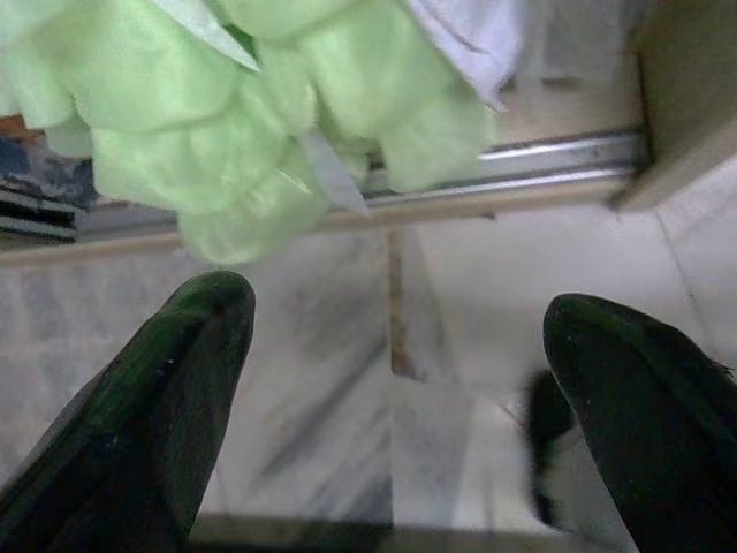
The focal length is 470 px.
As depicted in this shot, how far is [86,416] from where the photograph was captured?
58 mm

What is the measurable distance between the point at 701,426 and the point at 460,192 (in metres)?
0.525

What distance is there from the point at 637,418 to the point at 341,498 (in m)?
0.671

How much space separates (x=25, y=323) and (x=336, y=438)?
599 millimetres

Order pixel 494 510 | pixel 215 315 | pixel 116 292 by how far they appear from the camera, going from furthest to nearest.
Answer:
pixel 116 292
pixel 494 510
pixel 215 315

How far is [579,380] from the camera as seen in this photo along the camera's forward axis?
90mm

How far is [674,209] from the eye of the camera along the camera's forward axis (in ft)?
1.937

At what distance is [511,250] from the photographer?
646 mm

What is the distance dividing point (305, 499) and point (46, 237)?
0.530 m

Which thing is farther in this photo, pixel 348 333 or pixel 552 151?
pixel 348 333

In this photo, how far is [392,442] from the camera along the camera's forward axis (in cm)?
65.5

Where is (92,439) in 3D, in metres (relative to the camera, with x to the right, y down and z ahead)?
(-0.034, 0.020, 0.056)

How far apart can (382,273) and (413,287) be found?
0.050m

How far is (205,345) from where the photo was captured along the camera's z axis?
0.074 meters

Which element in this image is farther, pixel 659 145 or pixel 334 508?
pixel 334 508

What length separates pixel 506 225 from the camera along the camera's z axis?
644 mm

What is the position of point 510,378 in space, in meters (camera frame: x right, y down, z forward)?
(0.191, 0.141, 0.645)

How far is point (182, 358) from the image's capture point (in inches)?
2.63

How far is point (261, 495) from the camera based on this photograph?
2.278 feet

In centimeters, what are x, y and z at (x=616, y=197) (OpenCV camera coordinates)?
(31.3, -10.1, 59.8)

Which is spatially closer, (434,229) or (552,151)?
(552,151)

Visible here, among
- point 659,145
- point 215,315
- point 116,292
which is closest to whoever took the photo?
point 215,315

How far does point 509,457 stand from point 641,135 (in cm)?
42.4
